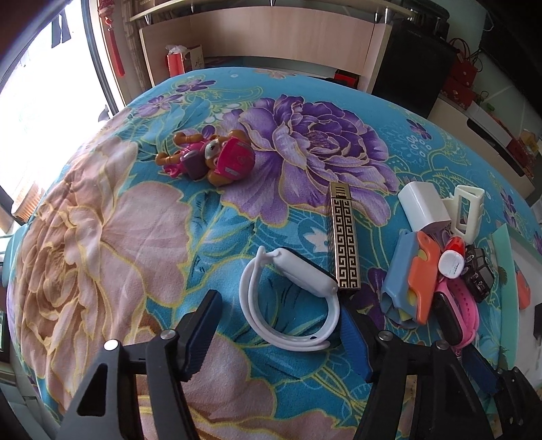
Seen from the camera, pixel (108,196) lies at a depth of 14.9 cm.
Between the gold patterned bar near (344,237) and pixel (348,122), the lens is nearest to the gold patterned bar near (344,237).
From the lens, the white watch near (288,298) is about 12.4 cm away.
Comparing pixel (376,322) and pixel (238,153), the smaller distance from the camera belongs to pixel (376,322).
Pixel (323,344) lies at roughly 9.8 cm from the camera.
